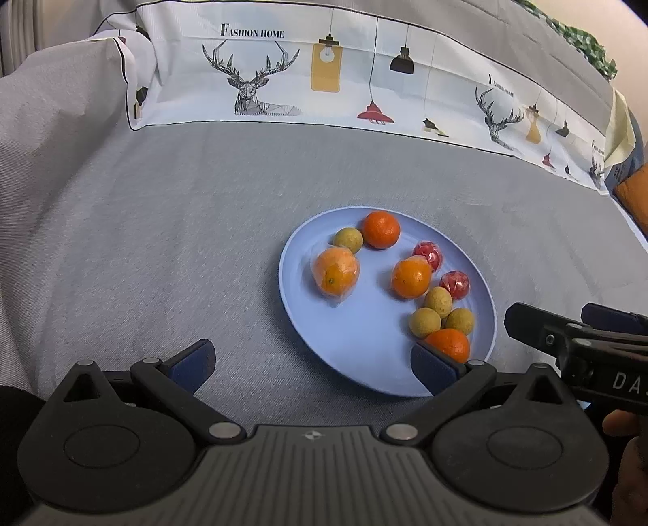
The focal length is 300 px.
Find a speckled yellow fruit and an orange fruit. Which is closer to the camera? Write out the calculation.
Speckled yellow fruit: pixel (424, 322), depth ~ 23.2 cm
Orange fruit: pixel (381, 229), depth ~ 29.2 cm
Comparison: 23.2 < 29.2
Answer: speckled yellow fruit
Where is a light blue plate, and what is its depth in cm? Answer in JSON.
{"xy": [363, 336], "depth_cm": 23.7}
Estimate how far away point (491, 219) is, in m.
0.394
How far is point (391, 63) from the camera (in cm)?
52.8
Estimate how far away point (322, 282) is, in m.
0.241
